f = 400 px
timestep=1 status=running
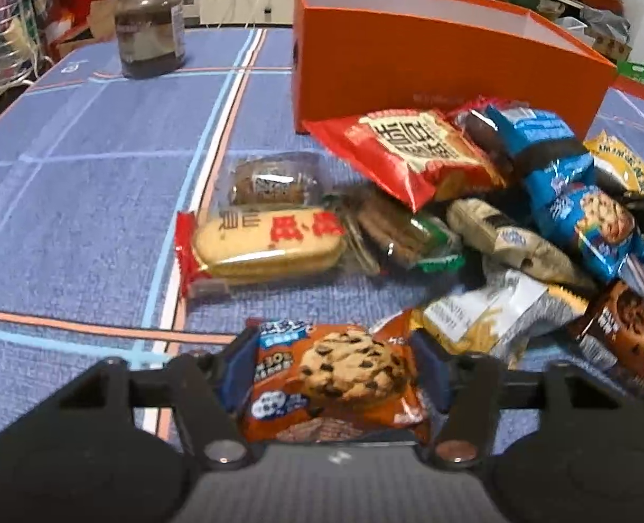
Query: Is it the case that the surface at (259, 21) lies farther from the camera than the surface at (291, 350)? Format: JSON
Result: {"answer": true}
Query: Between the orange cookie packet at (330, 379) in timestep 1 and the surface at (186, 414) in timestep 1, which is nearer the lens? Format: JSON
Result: {"answer": "surface at (186, 414) in timestep 1"}
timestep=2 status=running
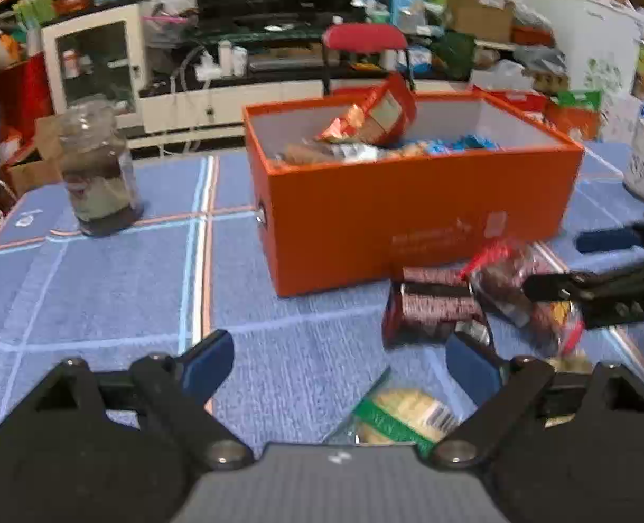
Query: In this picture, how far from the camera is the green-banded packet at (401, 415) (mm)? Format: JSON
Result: {"answer_mm": 195}
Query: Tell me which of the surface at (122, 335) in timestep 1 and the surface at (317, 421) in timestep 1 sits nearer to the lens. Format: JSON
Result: {"answer": "surface at (317, 421) in timestep 1"}
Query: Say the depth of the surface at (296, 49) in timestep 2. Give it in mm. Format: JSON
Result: {"answer_mm": 1440}
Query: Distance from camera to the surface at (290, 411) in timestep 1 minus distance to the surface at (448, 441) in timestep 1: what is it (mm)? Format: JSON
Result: {"answer_mm": 67}
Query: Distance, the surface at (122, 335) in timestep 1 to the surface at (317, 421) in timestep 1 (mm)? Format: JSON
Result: {"answer_mm": 110}
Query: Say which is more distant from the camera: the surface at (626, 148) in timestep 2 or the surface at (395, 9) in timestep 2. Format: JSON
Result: {"answer": "surface at (395, 9) in timestep 2"}
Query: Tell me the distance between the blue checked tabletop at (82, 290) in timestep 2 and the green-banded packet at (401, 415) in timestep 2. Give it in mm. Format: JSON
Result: {"answer_mm": 281}
